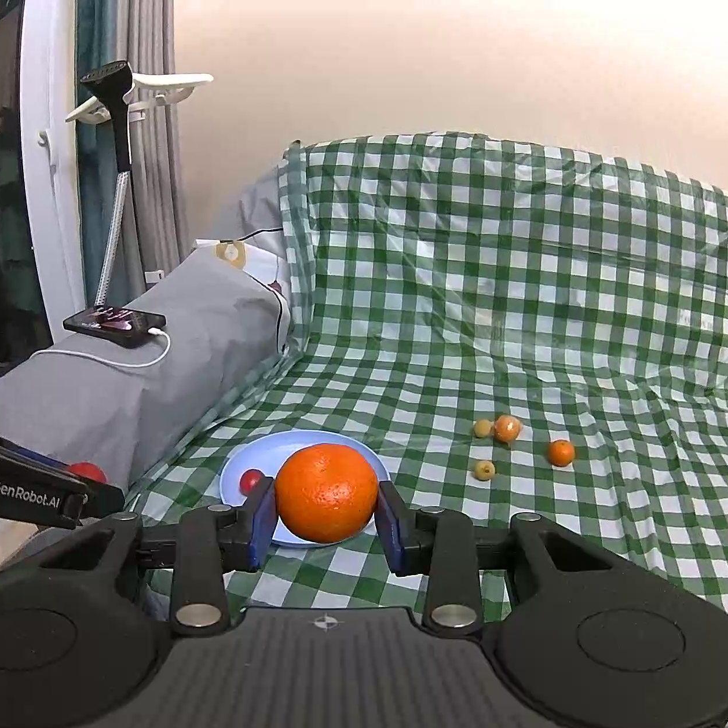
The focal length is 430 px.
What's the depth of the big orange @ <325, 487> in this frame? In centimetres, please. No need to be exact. Depth: 13 cm.
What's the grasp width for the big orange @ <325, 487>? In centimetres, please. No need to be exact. Just about 3 cm.
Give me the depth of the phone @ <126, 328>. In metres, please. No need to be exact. 0.51 m, roughly.
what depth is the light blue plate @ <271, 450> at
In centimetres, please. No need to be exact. Close to 55 cm.
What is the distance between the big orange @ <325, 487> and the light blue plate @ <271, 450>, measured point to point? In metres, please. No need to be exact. I'd say 0.44 m.
